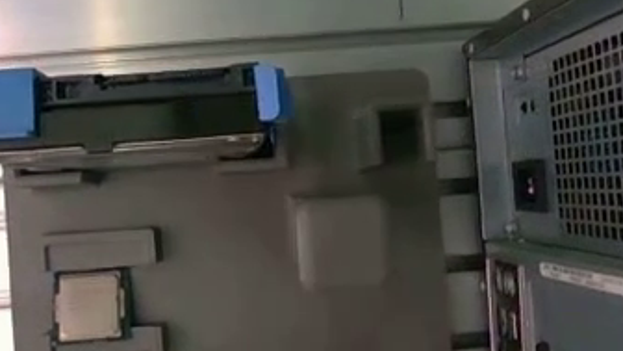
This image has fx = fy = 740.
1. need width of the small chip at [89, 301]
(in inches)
1.3 in
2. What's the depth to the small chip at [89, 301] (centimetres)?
35.7 cm
